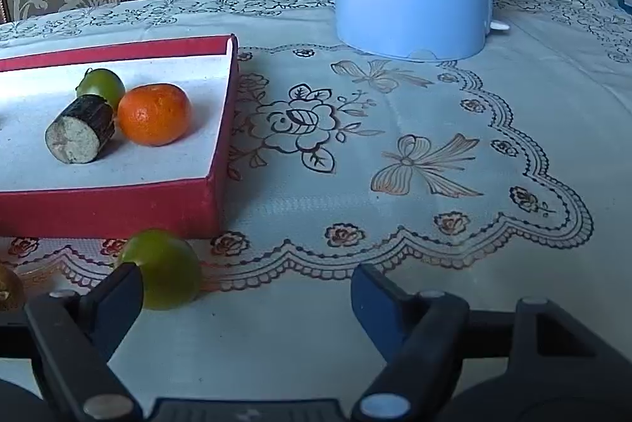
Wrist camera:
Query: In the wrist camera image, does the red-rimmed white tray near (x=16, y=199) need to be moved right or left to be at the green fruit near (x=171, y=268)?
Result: right
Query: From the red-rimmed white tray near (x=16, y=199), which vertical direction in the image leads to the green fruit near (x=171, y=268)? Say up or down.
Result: down
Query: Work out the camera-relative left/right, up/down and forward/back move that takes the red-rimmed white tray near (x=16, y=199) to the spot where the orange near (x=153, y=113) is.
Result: right 2.1 in, up 1.7 in and forward 2.7 in
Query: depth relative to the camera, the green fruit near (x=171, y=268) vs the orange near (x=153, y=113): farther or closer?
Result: closer
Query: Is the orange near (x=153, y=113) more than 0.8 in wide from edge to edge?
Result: yes
